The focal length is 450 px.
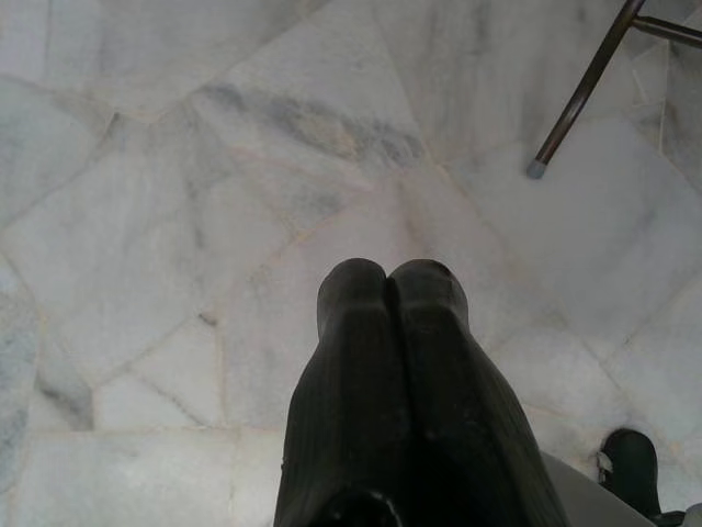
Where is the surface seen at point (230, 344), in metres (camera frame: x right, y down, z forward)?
(-0.181, 0.119, 0.647)

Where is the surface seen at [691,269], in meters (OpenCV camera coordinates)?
(0.487, 0.009, 0.630)

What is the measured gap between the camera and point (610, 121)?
0.676 metres

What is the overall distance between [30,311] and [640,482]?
35.21 inches

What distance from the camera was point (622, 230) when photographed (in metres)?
0.644

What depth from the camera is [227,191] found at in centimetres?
68.8

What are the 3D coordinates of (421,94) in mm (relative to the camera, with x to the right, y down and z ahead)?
(108, -267, 700)

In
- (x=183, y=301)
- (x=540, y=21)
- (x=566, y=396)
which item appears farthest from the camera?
(x=540, y=21)

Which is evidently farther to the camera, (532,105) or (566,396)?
(532,105)

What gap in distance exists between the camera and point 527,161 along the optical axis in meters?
0.670

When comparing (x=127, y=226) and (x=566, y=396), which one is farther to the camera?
(x=127, y=226)

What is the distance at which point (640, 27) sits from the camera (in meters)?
0.566

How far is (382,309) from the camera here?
75 mm

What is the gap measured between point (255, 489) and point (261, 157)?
489 millimetres

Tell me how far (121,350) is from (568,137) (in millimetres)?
752

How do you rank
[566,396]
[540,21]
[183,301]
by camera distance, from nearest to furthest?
1. [566,396]
2. [183,301]
3. [540,21]

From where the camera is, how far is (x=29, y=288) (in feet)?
2.238

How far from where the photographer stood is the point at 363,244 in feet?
2.164

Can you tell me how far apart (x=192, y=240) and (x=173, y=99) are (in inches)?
9.78

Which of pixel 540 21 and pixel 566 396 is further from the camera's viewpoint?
pixel 540 21

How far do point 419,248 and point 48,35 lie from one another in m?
0.760

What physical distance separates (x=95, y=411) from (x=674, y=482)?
2.660 ft

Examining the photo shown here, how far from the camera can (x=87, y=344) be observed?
661 millimetres
